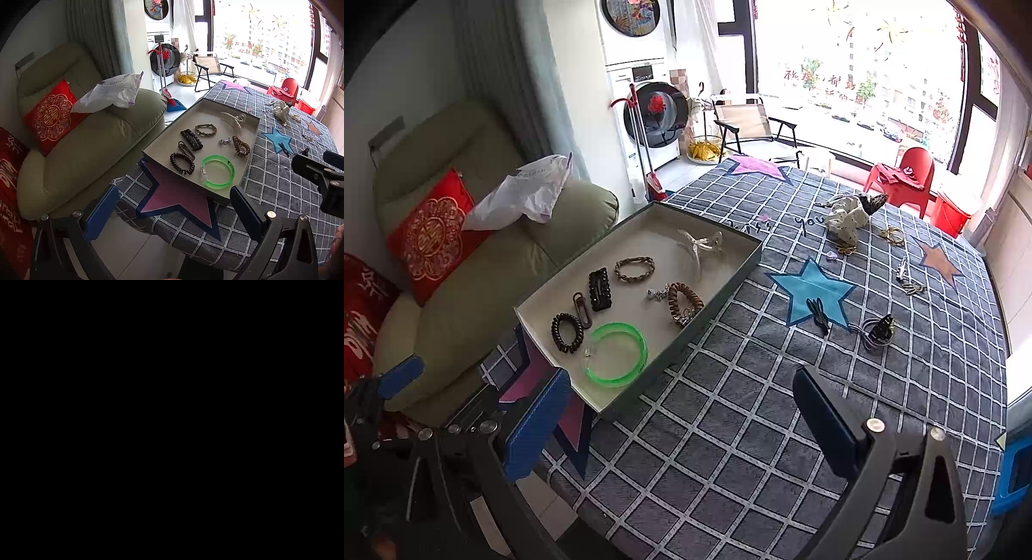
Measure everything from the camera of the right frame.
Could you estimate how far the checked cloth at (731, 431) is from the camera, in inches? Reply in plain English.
Relative to the camera, the checked cloth at (731, 431) sits at a depth of 9 in.

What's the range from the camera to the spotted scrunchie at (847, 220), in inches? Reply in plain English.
The spotted scrunchie at (847, 220) is at a depth of 14 in.

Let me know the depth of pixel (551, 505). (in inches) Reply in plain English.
The distance from the camera to pixel (551, 505) is 7 in.

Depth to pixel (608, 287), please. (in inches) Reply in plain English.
By my estimate, pixel (608, 287) is 14 in from the camera.

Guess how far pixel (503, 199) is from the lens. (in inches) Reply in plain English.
The scene depth at pixel (503, 199) is 25 in.

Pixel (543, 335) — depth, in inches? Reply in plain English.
The camera's distance to pixel (543, 335) comes out to 12 in.

